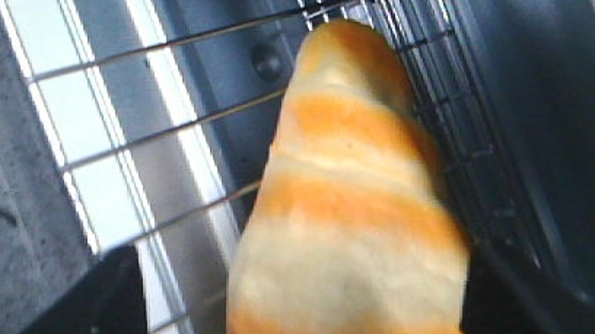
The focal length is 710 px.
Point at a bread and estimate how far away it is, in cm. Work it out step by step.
Position in the image: (346, 283)
Endpoints: (239, 247), (465, 239)
Size in pixels = sqrt((465 - 239)^2 + (247 - 239)^2) = 226 px
Actual size ≈ 5.8 cm
Depth = focal length * actual size / size in pixels = 710 * 5.8 / 226 = 18.2 cm
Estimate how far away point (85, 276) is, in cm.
10.1
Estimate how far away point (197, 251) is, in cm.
22.6
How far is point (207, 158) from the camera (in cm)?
23.7
